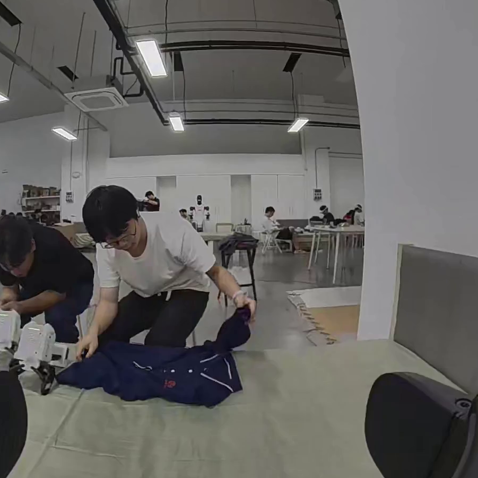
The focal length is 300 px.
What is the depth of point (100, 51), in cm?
650.3
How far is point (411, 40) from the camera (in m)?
0.822
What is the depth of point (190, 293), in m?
1.325
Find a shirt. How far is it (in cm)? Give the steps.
Location: (176, 259)
Edge pixels: (97, 258), (211, 249)
Size in pixels = √((211 - 97)² + (258 - 249)²) = 114 px
True size ≈ 48.5 cm
Distance = focal length · true size / size in pixels = 300 · 48.5 / 114 = 127.6 cm
